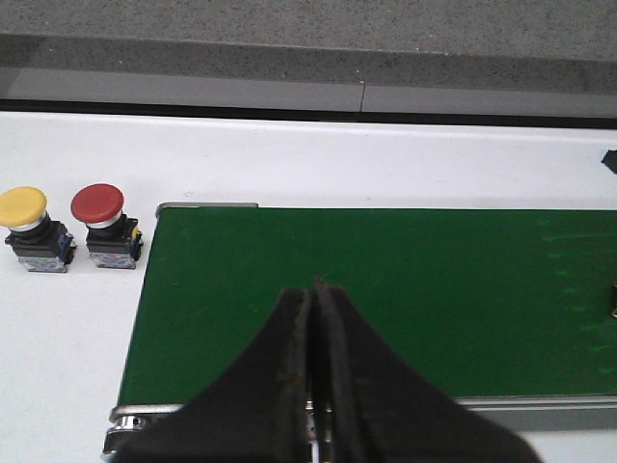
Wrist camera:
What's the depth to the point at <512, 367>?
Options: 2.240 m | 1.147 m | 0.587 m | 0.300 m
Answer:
0.300 m
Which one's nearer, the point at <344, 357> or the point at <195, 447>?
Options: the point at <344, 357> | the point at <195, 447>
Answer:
the point at <195, 447>
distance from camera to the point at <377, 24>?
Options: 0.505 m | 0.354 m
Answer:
0.505 m
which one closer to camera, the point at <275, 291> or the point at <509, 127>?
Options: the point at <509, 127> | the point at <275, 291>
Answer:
the point at <275, 291>
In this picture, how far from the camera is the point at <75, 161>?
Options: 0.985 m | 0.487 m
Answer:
0.487 m
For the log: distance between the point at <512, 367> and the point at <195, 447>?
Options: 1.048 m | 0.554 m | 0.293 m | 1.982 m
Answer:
0.293 m
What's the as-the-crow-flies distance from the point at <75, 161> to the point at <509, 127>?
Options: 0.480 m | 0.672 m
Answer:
0.480 m
